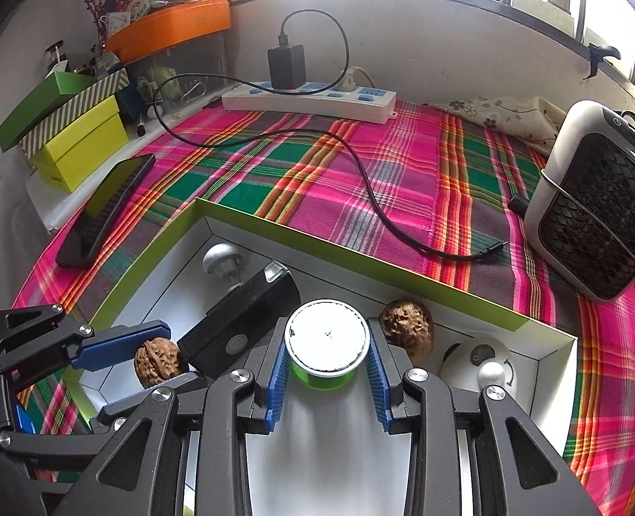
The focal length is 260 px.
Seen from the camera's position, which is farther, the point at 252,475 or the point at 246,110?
the point at 246,110

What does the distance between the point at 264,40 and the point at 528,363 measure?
0.612m

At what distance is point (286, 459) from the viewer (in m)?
0.095

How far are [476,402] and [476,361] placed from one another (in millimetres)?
44

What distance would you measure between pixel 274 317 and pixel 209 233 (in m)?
0.086

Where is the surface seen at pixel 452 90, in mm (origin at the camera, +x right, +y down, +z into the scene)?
(218, -274, 323)

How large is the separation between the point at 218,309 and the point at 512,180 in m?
0.296

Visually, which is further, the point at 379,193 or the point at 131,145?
the point at 131,145

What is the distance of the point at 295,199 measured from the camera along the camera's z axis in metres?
0.197

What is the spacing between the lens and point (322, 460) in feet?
0.310

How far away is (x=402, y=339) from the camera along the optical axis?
10.9 cm

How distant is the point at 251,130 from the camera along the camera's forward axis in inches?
11.46

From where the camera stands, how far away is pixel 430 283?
0.363ft

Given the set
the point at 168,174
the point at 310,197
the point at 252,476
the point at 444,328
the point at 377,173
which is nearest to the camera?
the point at 252,476

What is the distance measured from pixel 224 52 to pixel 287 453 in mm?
632

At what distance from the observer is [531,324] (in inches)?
3.63

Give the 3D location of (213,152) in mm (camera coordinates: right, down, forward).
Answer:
(-116, -117, 261)

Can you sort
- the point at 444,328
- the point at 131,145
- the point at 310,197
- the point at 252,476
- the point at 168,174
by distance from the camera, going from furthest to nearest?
the point at 131,145, the point at 168,174, the point at 310,197, the point at 444,328, the point at 252,476

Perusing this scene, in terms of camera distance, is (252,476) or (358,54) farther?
(358,54)

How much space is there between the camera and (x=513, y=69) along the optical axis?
241mm

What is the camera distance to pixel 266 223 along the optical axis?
139 mm

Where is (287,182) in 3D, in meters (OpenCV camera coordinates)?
(-0.025, -0.062, 0.210)
